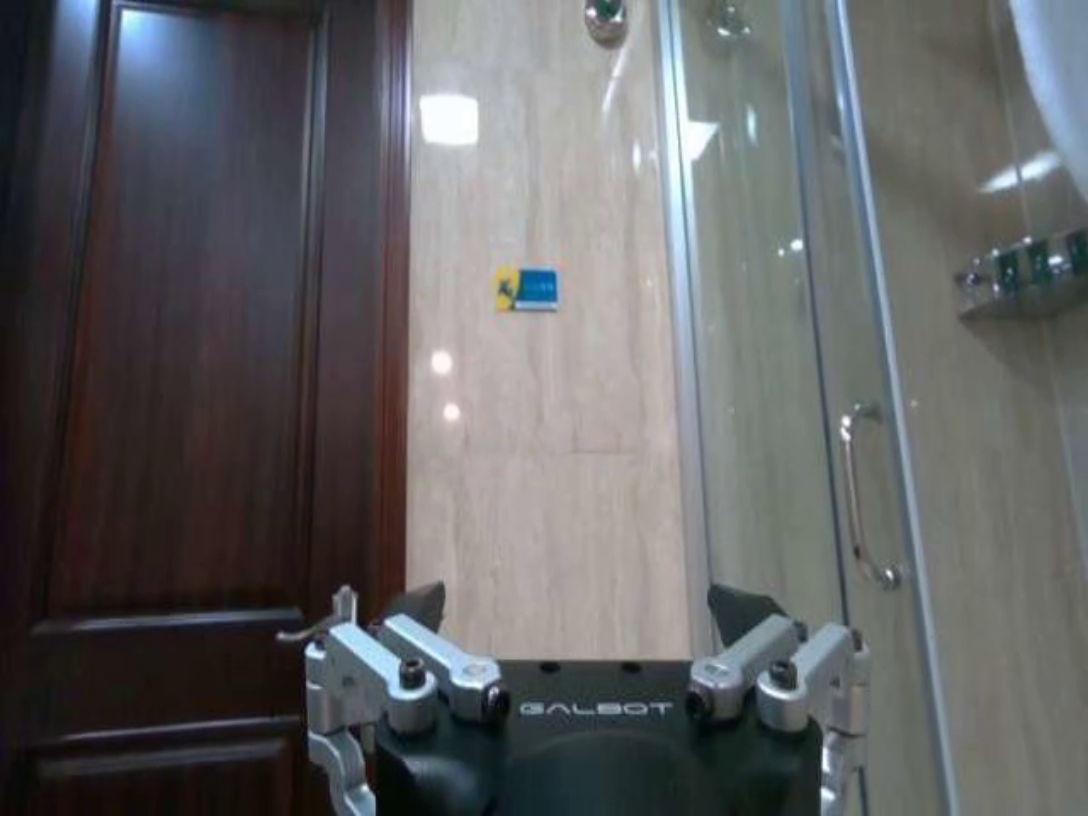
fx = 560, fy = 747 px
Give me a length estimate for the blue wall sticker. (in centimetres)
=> My estimate is 11.5 centimetres.
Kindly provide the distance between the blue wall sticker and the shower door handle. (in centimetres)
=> About 62.5 centimetres, straight-line.
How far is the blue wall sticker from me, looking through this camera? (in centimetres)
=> It's 104.9 centimetres away.
